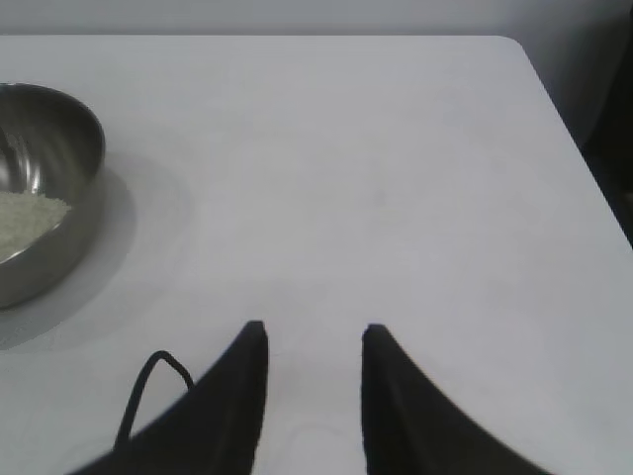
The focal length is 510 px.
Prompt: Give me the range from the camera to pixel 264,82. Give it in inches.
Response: 18.9

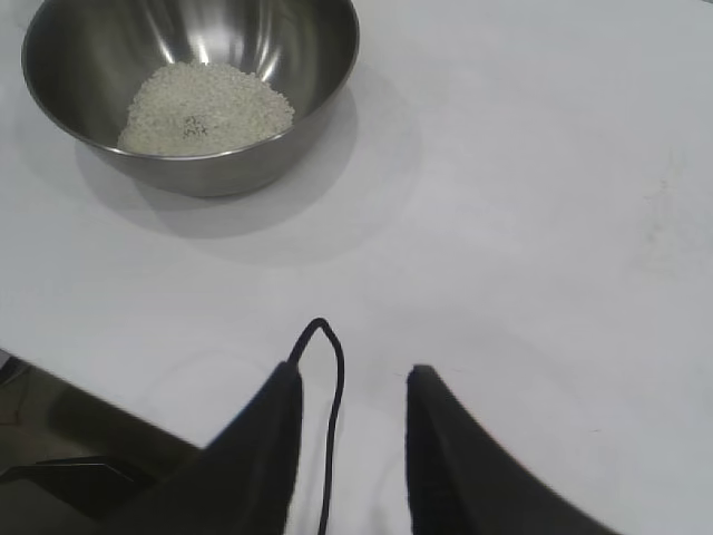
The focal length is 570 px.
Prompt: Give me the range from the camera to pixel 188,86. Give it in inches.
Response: 14.2

